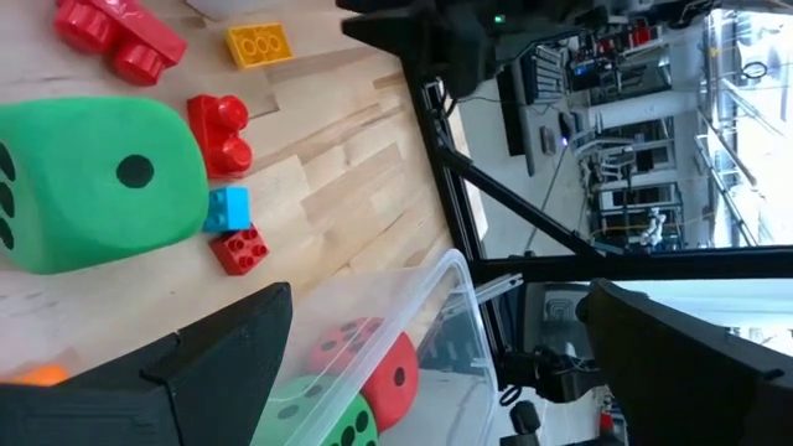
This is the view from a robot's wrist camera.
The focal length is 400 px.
If the camera were rotated 180 degrees about its viewing axis, would the green die @ (105,187) appear to the left of the gripper?
Answer: No.
Rotate the picture so its left edge becomes the top. Is the green die @ (105,187) now below or above the single-stud blue block @ (229,211)?
Answer: Above.
Comparing closeness to the camera, which of these claims is accurate: the green die @ (105,187) is nearer or the single-stud blue block @ (229,211) is nearer?
Answer: The green die is nearer.
